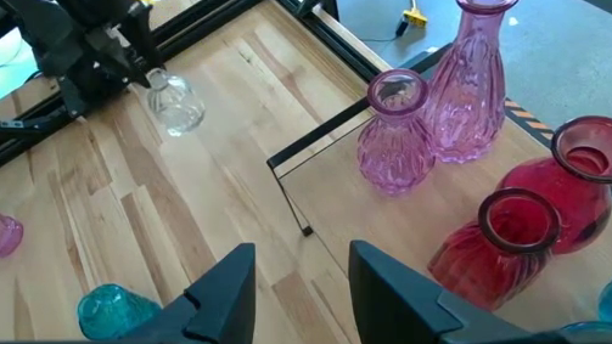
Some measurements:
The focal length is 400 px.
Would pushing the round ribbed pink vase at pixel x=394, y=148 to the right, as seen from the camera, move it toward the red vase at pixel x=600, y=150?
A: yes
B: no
A

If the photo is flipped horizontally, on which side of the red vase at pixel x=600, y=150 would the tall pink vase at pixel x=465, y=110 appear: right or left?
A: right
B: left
A

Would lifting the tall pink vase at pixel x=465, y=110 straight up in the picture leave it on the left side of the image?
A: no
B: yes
A

